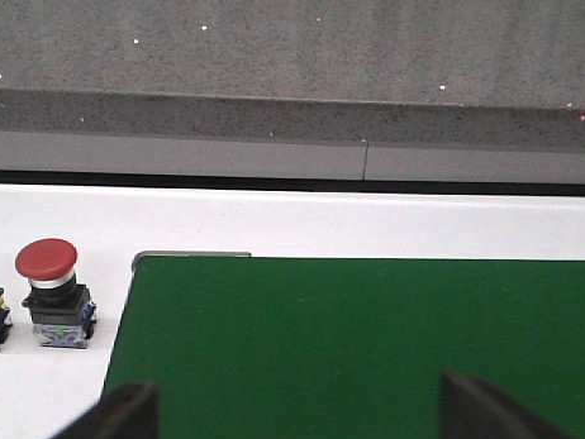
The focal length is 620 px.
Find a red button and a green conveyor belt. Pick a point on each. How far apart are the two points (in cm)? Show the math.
Red button: at (50, 258), depth: about 40.5 cm
Green conveyor belt: at (266, 353), depth: about 36.0 cm
Offset in the image plane: about 15.3 cm
Depth offset = 40.5 - 36.0 = 4.5 cm
Distance = sqrt(offset in the image plane^2 + depth offset^2) = sqrt(15.3^2 + 4.5^2) = 15.9 cm
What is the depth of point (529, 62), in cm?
59.9
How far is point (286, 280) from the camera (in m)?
0.406
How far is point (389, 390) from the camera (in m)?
0.344
